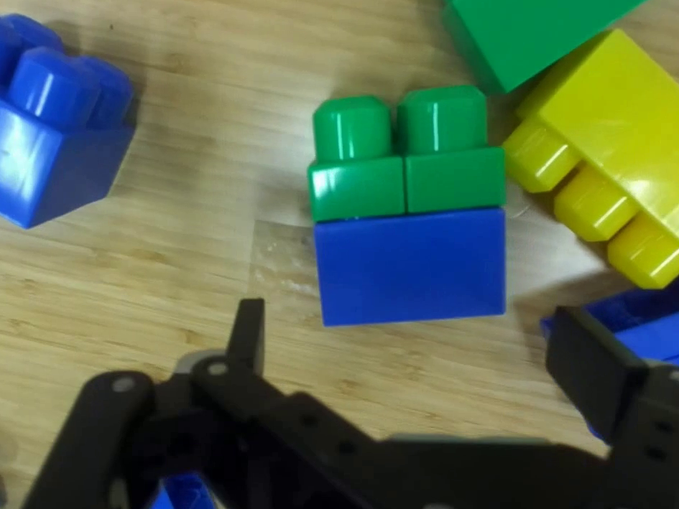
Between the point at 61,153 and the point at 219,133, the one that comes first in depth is the point at 61,153.
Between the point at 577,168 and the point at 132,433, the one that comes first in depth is the point at 132,433.
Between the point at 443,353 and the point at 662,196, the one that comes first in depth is the point at 662,196.
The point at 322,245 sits 186 mm from the camera.
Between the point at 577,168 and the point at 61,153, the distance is 195 mm.
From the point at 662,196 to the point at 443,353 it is 115 mm.
